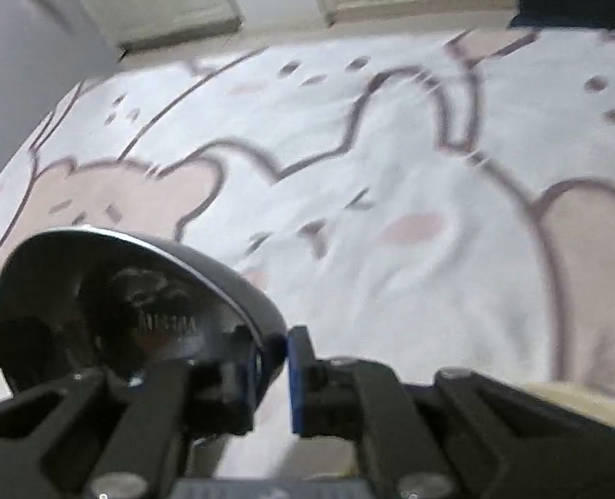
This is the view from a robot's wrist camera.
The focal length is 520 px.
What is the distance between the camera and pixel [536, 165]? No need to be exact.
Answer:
381 millimeters
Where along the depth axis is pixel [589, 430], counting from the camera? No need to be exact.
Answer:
67 millimeters
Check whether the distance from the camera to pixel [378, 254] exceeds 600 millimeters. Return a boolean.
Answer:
false
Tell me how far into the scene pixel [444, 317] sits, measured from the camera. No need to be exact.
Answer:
333 millimeters
